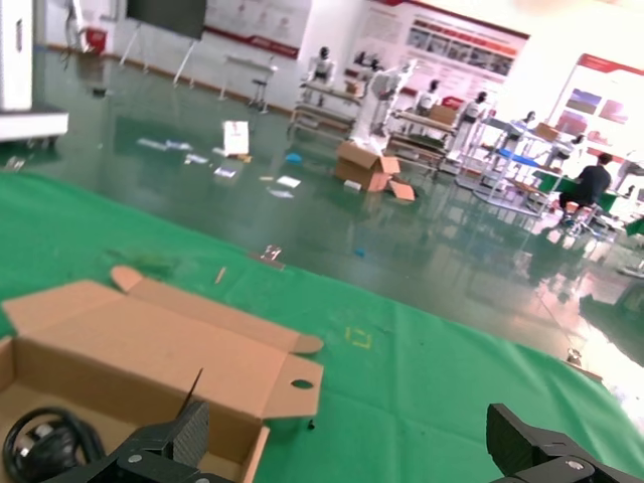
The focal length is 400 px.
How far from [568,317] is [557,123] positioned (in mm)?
4151

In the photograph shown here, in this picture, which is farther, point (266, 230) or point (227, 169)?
point (227, 169)

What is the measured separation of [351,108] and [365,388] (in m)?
6.385

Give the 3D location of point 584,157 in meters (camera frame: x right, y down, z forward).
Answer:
(4.009, -1.335, 6.020)

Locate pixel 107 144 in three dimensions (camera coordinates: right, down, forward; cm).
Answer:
(-190.5, -87.5, 343.4)

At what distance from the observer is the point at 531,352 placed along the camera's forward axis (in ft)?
2.291

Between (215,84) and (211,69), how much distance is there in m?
0.227

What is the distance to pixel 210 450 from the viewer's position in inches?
13.90

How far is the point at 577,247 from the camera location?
17.301 feet

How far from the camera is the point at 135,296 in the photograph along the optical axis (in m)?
0.514

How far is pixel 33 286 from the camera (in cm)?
48.2

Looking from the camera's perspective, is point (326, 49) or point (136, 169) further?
point (326, 49)

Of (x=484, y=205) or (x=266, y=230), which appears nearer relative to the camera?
(x=266, y=230)

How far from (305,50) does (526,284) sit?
5033mm

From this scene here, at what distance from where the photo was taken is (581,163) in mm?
5971

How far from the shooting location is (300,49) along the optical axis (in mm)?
6433

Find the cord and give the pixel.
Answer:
[40,443]

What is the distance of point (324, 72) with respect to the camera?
20.833ft
